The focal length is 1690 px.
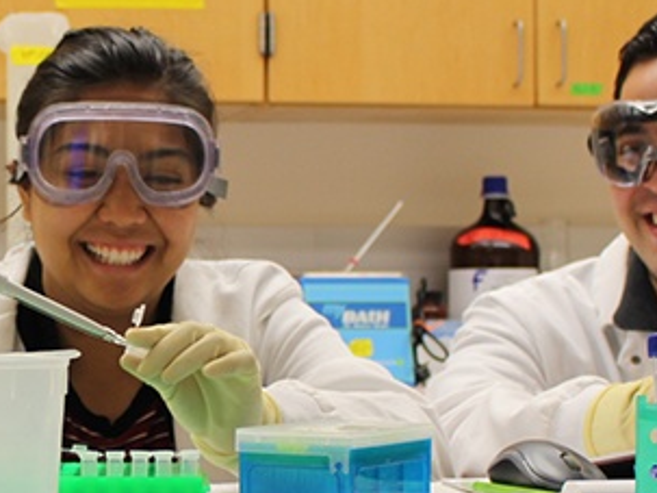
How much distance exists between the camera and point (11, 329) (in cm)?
186

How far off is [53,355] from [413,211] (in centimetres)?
256

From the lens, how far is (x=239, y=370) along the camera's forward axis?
1454mm

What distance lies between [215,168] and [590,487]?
2.39 ft

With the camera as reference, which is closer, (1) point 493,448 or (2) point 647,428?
(2) point 647,428

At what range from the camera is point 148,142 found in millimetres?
1790

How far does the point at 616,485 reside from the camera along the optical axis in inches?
47.9

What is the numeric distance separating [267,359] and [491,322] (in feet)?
1.19

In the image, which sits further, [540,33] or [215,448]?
[540,33]

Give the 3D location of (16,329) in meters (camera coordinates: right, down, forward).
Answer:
(-0.35, 0.09, 1.87)

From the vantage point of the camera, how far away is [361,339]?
314 cm

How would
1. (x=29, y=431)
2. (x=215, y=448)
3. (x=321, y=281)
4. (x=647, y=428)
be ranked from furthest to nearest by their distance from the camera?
(x=321, y=281)
(x=215, y=448)
(x=29, y=431)
(x=647, y=428)

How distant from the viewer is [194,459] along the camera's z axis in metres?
1.26

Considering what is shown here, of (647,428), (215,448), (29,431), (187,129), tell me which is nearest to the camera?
(647,428)

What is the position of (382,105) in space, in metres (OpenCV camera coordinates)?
(0.10, -0.28, 3.38)

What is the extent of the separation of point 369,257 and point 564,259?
0.42 m

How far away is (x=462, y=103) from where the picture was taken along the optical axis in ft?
11.1

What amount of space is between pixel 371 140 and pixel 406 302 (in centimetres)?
60

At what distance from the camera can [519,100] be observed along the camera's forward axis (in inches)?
134

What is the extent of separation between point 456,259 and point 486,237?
0.28 ft

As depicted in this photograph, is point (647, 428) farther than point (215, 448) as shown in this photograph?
No

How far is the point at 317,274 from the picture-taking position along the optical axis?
3312mm

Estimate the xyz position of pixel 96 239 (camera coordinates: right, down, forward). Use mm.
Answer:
(-249, -7, 1811)
